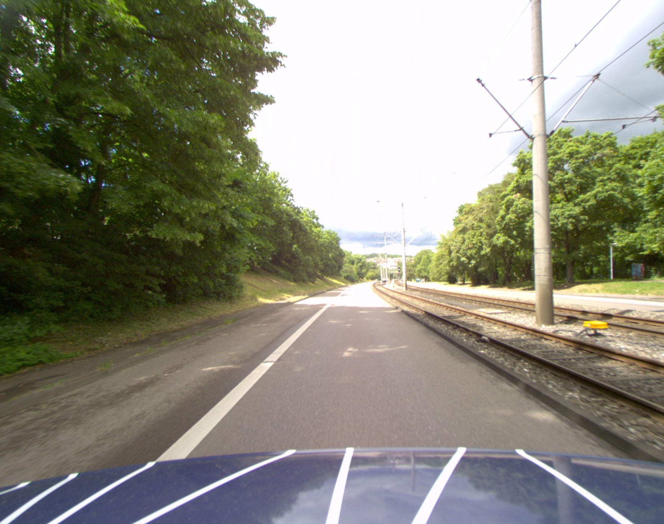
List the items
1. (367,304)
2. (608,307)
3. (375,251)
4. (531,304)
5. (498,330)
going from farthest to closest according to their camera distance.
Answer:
1. (375,251)
2. (367,304)
3. (531,304)
4. (608,307)
5. (498,330)

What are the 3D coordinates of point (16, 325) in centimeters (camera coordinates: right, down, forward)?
(-634, 131, 699)

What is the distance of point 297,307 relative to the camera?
2095 cm

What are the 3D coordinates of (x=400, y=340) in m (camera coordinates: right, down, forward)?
(1.86, 2.13, 8.74)

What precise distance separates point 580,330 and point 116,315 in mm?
13401

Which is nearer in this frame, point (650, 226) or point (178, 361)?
point (178, 361)

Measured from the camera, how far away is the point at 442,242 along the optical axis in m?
61.0

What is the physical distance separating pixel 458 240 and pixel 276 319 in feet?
116

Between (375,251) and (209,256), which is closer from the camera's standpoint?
(209,256)

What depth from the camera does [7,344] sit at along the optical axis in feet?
19.3

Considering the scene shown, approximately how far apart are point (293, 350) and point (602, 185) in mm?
26626

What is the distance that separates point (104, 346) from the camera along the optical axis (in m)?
8.28

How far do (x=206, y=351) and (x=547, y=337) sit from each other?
29.3 feet

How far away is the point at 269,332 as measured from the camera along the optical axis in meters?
11.0

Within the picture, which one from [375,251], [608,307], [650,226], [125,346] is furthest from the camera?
[375,251]

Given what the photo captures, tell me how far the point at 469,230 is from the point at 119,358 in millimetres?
44914

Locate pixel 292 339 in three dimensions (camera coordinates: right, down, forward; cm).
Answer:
(-113, 228, 957)

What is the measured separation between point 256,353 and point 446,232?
57805mm

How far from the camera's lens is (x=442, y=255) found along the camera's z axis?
5261cm

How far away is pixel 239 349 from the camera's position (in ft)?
27.9

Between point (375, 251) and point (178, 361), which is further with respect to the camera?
point (375, 251)

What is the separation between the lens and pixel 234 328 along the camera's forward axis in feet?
40.0

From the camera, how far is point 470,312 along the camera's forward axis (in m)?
14.6
